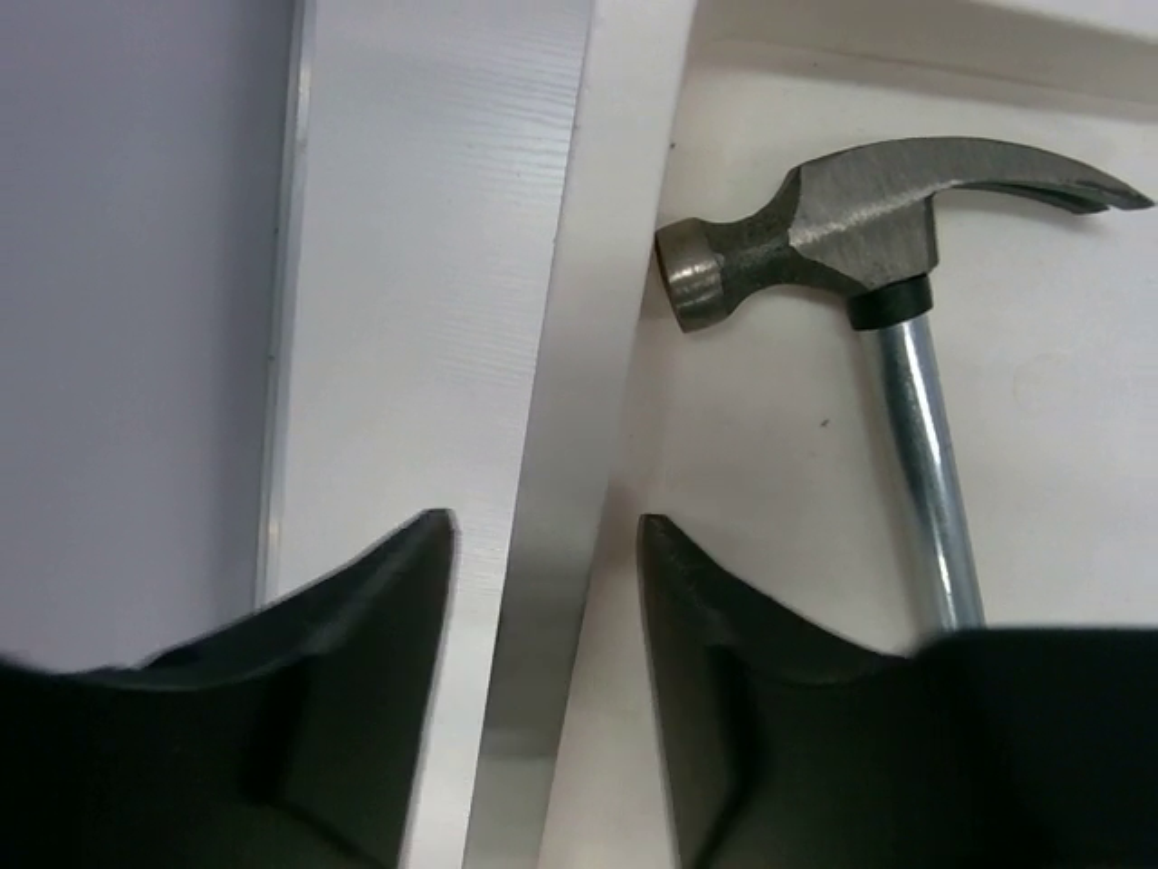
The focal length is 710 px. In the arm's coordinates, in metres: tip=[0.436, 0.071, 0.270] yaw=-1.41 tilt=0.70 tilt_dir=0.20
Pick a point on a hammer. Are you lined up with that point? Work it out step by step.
Hammer: pixel (845, 227)
Where the gripper would land if lowered straight down: (545, 526)
Offset right in the image ≈ 0.053 m
Offset up in the image ≈ 0.059 m
Image right, in the arm's axes = (cos(yaw), sin(yaw)) = (cos(-1.41), sin(-1.41)) = (0.160, -0.987)
Image up, in the arm's axes = (-sin(yaw), cos(yaw)) = (0.987, 0.160)
Move = offset right * image right + offset up * image up = 0.053 * (0.160, -0.987) + 0.059 * (0.987, 0.160) = (0.067, -0.043) m
Target = tip + move = (0.436, 0.071) + (0.067, -0.043) = (0.503, 0.028) m
Length of the move = sqrt(0.067^2 + (-0.043)^2) = 0.080 m
Lined up (within 0.02 m)? 0.080 >= 0.02, so no
